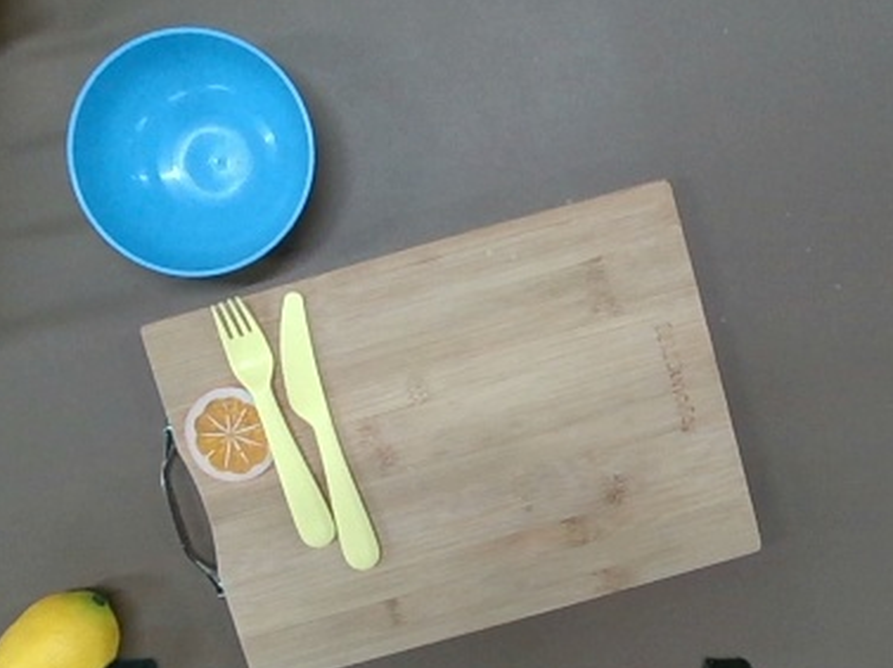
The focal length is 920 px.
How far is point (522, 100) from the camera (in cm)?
55.0
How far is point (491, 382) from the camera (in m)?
0.551
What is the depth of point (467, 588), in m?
0.563
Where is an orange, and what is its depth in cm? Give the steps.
Location: (223, 427)
Opposite edges: (209, 391), (238, 478)
Size in the image = sqrt((238 - 209)^2 + (478 - 391)^2) = 92 px
Actual size: about 5.5 cm
Distance from the camera = focal length * actual size / size in the image = 920 * 5.5 / 92 = 55.0 cm
